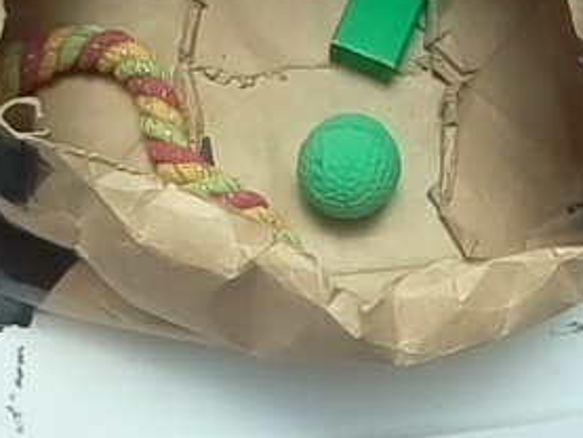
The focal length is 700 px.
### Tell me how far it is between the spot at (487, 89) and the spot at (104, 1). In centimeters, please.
Best guess: 17.3 centimeters.

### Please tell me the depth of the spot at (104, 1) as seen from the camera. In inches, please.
Roughly 12.6 inches from the viewpoint.

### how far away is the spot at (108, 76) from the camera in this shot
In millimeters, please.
I'd say 308 millimeters.

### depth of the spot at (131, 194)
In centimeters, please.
18.9 centimeters, roughly.

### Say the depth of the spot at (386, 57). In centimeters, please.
Looks like 31.0 centimeters.

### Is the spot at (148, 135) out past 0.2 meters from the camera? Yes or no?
Yes.

